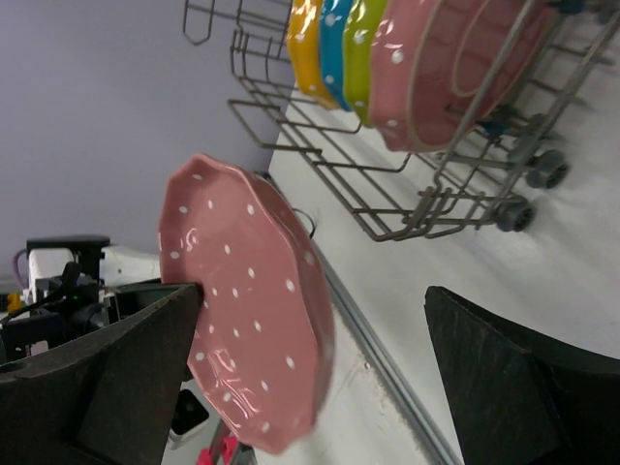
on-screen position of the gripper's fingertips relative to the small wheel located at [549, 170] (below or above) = below
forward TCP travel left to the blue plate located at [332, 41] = 8.9 inches
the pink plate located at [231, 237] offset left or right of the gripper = 2.0 inches left
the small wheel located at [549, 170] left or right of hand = right
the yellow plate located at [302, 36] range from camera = 12.5 inches
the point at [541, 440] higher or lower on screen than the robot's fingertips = lower
